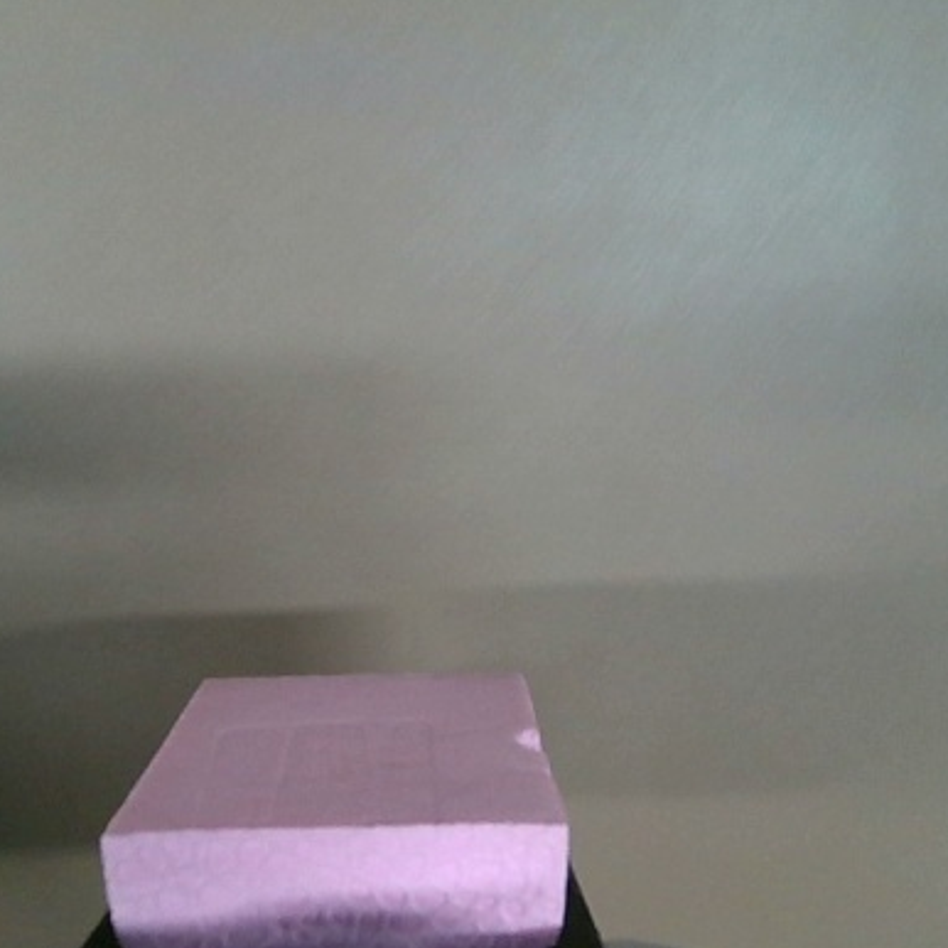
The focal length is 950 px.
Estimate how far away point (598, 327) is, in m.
0.237
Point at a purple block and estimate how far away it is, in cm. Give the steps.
Pixel: (335, 853)
Endpoints: (109, 898), (563, 898)
Size in pixels = 563 - 109 = 454 px
Physical size ≈ 6.3 cm
Distance from the camera = focal length * physical size / size in pixels = 950 * 6.3 / 454 = 13.2 cm
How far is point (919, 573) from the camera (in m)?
0.258
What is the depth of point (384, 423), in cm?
24.1
